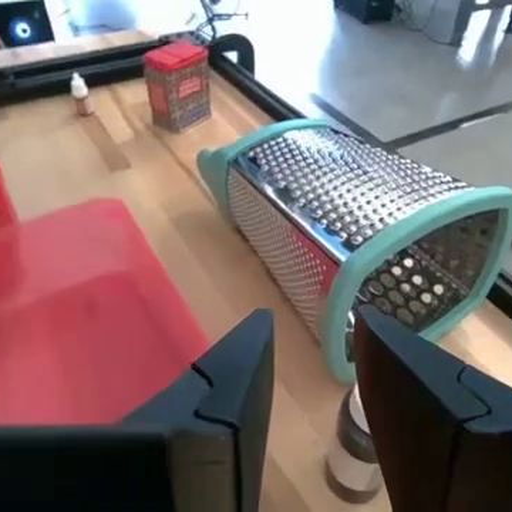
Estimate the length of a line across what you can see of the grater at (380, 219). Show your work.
True size ~ 20.3 cm
Endpoints: (311, 119), (453, 326)
Size in the image = sqrt((453 - 311)**2 + (326 - 119)**2) = 251 px
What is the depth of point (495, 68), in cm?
285.1
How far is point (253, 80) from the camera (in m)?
0.62
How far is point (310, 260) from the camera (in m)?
0.28
